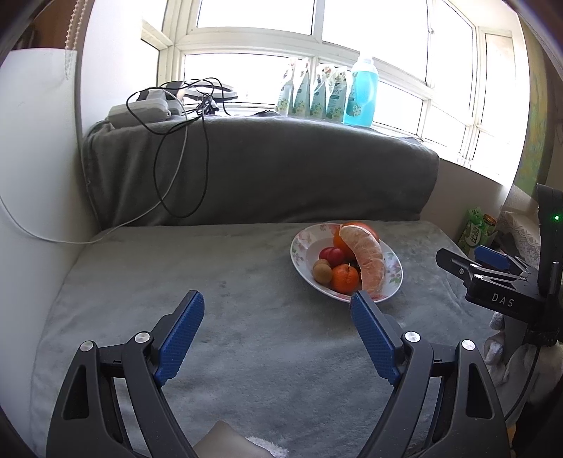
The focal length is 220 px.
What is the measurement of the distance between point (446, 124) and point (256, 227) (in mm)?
1807

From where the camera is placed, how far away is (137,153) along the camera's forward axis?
0.306 meters

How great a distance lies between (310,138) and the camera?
36.8 centimetres

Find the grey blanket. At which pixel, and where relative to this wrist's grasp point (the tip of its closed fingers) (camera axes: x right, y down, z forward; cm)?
[211,282], offset (-9.2, 3.2, 15.9)

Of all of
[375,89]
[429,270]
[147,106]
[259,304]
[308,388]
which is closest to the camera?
[308,388]

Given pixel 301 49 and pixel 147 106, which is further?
pixel 301 49

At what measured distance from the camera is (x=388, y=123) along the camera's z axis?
115.6 centimetres

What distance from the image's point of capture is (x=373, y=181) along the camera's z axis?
1.459ft

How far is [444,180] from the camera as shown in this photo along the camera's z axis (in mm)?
495

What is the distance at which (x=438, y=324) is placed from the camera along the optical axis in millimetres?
236

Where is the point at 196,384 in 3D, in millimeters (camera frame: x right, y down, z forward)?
(-82, 150, 168)

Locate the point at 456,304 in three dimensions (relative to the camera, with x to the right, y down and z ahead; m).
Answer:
(0.307, 0.119, 0.263)

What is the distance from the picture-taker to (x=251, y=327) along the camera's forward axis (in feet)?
0.781

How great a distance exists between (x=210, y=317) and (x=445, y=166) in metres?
0.682

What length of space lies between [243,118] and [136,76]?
46.2cm

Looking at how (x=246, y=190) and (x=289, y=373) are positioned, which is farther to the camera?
(x=246, y=190)

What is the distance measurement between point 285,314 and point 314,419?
0.135 metres

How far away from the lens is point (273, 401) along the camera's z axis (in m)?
0.164

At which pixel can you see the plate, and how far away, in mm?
[299, 247], 332 mm
